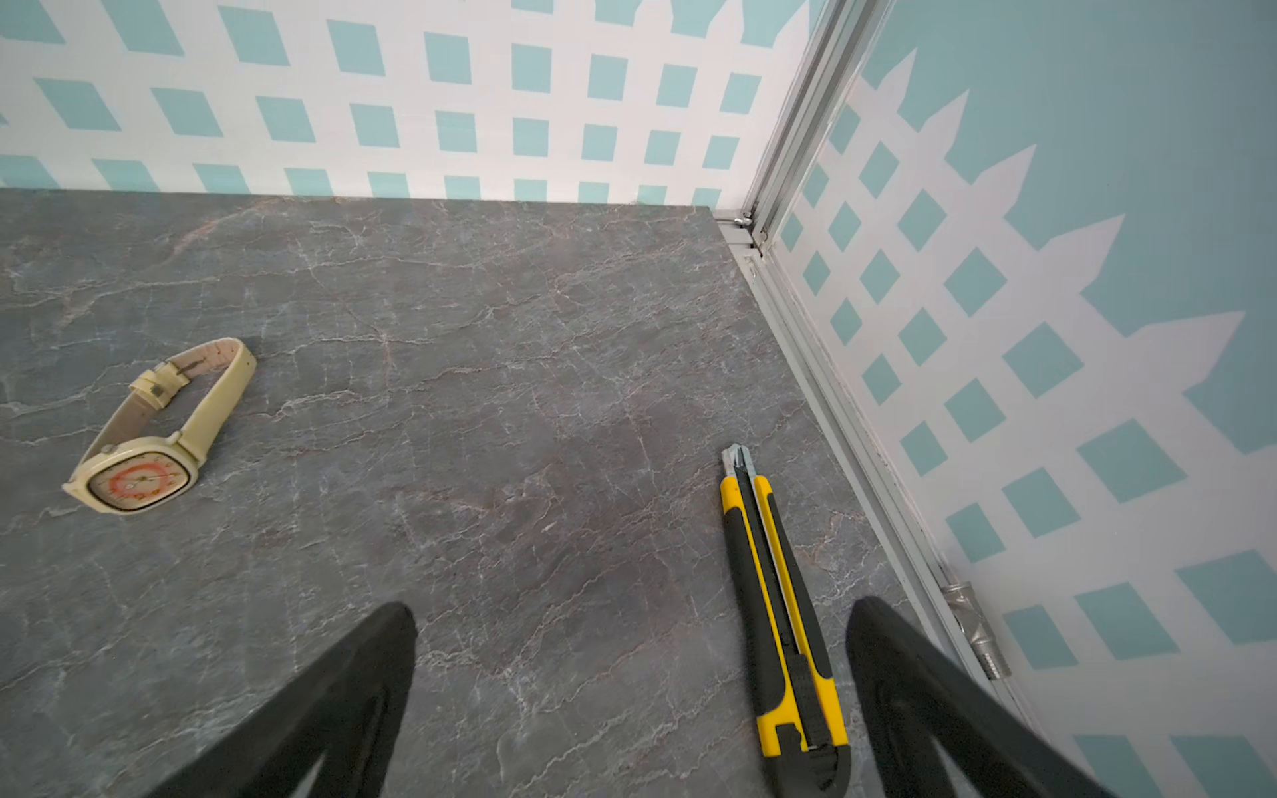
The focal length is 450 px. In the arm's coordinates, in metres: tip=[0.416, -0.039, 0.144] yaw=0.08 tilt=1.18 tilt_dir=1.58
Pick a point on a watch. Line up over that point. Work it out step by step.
Watch: pixel (130, 472)
Where the gripper would land: (576, 725)
Offset right in the image ≈ -0.208 m
Offset up in the image ≈ 0.079 m
Image right, in the arm's axes = (cos(yaw), sin(yaw)) = (cos(0.08), sin(0.08)) = (0.997, 0.080)
Image up, in the arm's axes = (-sin(yaw), cos(yaw)) = (-0.080, 0.997)
Move = offset right × image right + offset up × image up = -0.208 × (0.997, 0.080) + 0.079 × (-0.080, 0.997) = (-0.214, 0.062) m
Goal = tip + move = (0.416, -0.039) + (-0.214, 0.062) = (0.202, 0.023) m
Distance to move = √((-0.214)² + 0.062²) = 0.223 m
Lined up before the move (within 0.02 m)? 0.223 ≥ 0.02, so no
